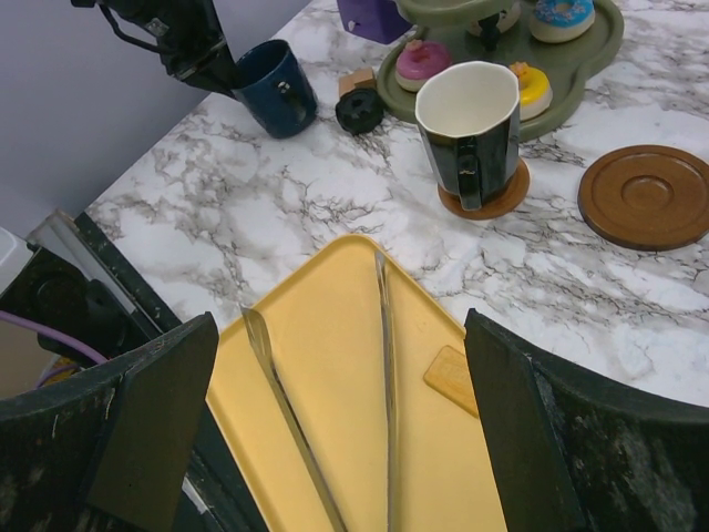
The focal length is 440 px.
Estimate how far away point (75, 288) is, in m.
0.411
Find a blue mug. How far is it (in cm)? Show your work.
Pixel: (274, 89)
Edges: (250, 50), (296, 133)
Apparent span = sqrt((296 - 250)**2 + (133 - 50)**2) = 95 px
Real span ~ 11.4 cm
Depth = focal length * real span / apparent span = 440 * 11.4 / 95 = 52.8 cm
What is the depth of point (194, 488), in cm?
38.2
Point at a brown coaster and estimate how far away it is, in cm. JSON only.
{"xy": [644, 194], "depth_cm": 38.2}
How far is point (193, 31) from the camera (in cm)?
44.8
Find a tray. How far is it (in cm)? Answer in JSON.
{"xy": [321, 313], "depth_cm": 42.7}
